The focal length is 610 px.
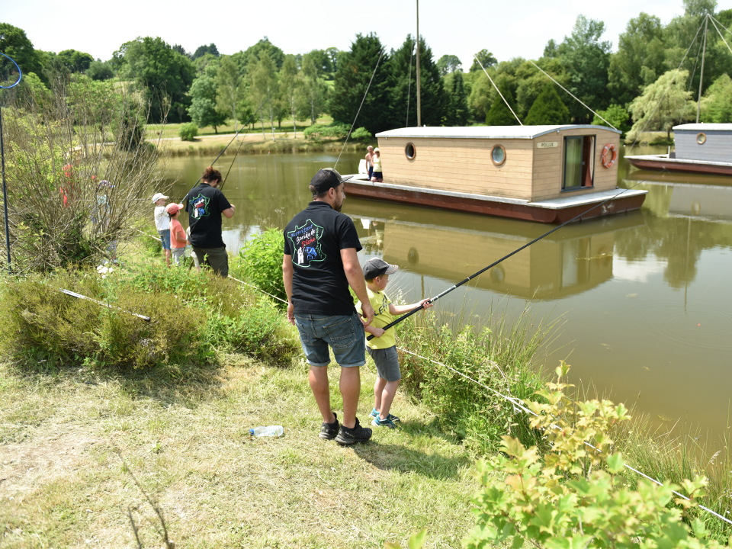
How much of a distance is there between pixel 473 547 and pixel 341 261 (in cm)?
193

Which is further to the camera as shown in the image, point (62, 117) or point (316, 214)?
point (62, 117)

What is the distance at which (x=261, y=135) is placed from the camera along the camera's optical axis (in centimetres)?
4581

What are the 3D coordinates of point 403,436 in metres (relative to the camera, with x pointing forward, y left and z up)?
(4.15, -0.26, -1.11)

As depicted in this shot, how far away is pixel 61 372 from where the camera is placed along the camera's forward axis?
4555mm

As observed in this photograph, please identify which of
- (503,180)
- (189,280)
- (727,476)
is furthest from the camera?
(503,180)

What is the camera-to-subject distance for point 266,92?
45.5 m

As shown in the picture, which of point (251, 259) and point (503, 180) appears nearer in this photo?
point (251, 259)

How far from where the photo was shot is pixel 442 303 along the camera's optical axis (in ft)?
27.4

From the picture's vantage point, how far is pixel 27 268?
6250 mm

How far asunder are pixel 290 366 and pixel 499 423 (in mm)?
1882

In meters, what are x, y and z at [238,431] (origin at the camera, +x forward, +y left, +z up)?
(3.95, 0.83, -1.02)

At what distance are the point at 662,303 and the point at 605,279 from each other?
1.50 metres

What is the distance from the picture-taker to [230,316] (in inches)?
223

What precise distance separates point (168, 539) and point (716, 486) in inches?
120

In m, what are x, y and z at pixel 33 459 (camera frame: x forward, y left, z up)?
(3.50, 1.92, -1.07)

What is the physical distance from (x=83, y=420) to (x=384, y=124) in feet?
129

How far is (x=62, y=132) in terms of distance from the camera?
7227 mm

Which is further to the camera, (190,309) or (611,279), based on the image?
(611,279)

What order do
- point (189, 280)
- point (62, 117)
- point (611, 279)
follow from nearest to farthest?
point (189, 280), point (62, 117), point (611, 279)

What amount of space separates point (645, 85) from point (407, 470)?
46.7 m

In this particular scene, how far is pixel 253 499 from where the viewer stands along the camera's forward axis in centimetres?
319

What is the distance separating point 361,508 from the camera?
10.5 feet
